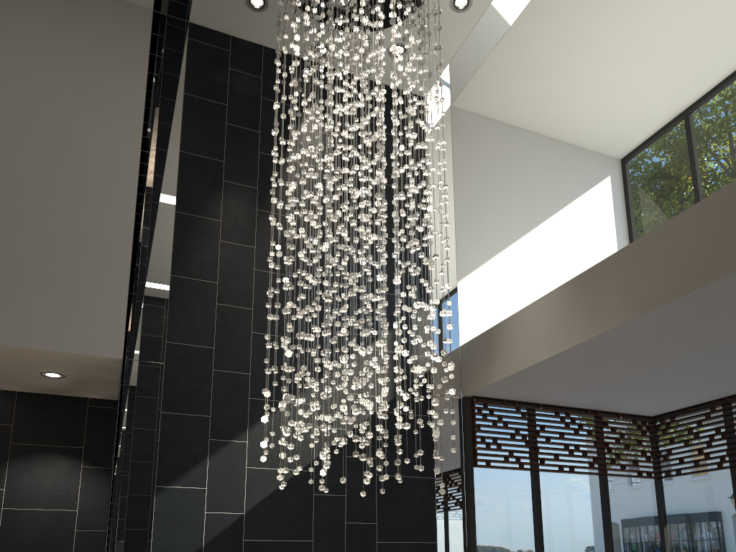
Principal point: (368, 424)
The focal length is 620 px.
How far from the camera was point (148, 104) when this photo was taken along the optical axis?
5121mm

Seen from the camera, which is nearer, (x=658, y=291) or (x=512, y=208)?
(x=658, y=291)

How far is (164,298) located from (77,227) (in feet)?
2.66

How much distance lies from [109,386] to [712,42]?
20.5ft

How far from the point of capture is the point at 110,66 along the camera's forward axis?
5.06 metres

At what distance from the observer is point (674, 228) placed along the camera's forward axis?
3.66m

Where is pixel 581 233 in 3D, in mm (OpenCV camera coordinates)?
(2335, -2092, 6791)

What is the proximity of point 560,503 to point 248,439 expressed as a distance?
10.0 feet

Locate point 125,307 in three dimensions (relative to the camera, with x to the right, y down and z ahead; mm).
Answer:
(-1845, -895, 4714)

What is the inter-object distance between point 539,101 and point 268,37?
2782 mm

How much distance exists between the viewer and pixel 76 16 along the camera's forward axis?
198 inches

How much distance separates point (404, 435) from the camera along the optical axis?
5.43 m

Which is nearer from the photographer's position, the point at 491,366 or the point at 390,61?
the point at 491,366

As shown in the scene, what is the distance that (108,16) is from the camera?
5.14 meters

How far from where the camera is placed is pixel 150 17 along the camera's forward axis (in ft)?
17.3

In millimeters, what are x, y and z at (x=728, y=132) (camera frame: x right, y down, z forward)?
(3504, -2842, 6025)

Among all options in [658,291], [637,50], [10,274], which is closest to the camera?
[658,291]

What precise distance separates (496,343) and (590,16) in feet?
9.75

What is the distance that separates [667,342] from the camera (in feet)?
14.2

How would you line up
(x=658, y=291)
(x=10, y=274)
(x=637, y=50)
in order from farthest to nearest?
(x=637, y=50), (x=10, y=274), (x=658, y=291)

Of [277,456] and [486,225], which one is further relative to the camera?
[486,225]

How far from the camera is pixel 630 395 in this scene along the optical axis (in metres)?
5.68

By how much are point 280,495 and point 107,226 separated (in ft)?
8.11
